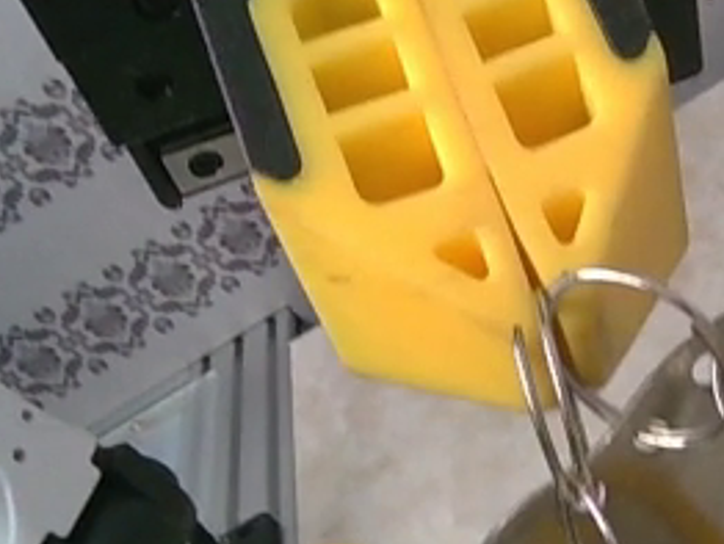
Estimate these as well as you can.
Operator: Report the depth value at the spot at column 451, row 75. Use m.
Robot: 0.126 m
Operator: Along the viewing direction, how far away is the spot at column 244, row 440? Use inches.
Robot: 29.7 in
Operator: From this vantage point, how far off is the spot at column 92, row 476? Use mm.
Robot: 514 mm
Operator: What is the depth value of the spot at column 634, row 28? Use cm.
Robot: 12.4 cm
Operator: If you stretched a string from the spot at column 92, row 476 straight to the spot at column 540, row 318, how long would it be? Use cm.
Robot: 43.1 cm
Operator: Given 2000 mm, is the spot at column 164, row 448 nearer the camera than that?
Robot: yes
